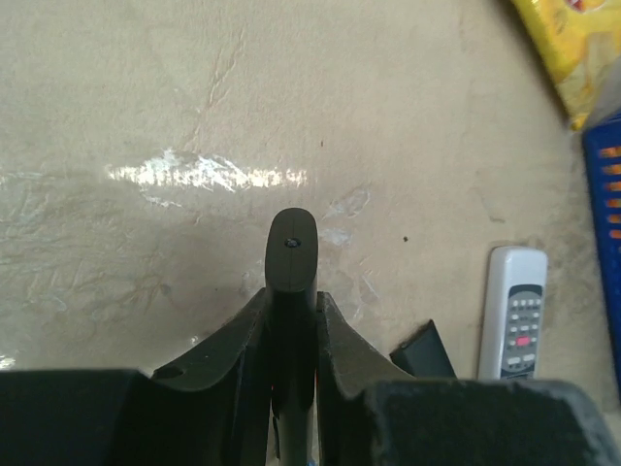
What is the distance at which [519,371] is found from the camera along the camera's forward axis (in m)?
0.279

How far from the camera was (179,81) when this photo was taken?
16.4 centimetres

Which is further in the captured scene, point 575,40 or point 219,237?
point 575,40

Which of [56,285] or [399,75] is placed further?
[399,75]

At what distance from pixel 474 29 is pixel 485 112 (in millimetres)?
55

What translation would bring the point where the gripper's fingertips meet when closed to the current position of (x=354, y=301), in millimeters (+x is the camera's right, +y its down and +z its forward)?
(30, 13, 72)

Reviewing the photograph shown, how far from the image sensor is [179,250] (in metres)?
0.170

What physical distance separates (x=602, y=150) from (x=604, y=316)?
0.170m

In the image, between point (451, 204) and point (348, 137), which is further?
point (451, 204)

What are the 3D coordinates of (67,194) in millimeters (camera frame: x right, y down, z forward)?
(-98, -16, 147)

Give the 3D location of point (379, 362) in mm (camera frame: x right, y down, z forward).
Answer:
(14, 28, 82)

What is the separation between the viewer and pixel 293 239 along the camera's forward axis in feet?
0.359

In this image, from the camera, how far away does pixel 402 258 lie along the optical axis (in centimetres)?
23.5

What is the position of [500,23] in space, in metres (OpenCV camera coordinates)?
(0.130, -0.150, 0.265)

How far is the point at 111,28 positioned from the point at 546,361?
0.388 m

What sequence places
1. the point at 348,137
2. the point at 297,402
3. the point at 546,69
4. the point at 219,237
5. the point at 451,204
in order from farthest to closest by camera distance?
the point at 546,69, the point at 451,204, the point at 348,137, the point at 219,237, the point at 297,402

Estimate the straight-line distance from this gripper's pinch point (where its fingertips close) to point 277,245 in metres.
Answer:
0.047

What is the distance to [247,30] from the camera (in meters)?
0.177

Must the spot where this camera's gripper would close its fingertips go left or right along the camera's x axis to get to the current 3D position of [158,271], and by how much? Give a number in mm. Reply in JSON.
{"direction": "left", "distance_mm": 61}

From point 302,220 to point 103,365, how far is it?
11.1cm

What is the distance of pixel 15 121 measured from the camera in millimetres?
137

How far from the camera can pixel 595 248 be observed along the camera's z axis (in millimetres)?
356

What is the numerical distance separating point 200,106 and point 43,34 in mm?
60

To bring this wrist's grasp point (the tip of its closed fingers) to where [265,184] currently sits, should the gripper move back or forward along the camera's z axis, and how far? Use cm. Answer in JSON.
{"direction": "forward", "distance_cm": 3.9}

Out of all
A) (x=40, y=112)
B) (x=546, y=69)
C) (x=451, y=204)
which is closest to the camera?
(x=40, y=112)

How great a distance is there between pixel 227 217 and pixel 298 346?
9.1cm

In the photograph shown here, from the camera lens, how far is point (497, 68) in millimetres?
267
